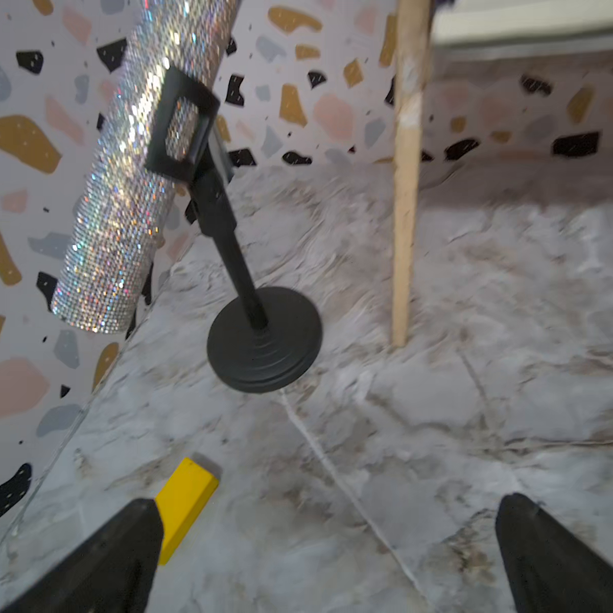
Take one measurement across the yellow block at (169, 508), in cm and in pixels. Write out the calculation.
True span: about 3.4 cm
Opposite edges: (154, 498), (192, 523)
Span in pixels = sqrt((192 - 154)^2 + (523 - 498)^2) = 45 px
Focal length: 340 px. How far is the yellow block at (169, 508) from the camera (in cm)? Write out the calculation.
Distance from the camera = focal length * true span / span in pixels = 340 * 3.4 / 45 = 25.7 cm
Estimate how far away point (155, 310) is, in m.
0.393
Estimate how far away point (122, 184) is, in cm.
16.5
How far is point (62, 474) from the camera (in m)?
0.289
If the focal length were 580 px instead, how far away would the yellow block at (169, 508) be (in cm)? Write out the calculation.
Distance from the camera = focal length * true span / span in pixels = 580 * 3.4 / 45 = 43.8 cm
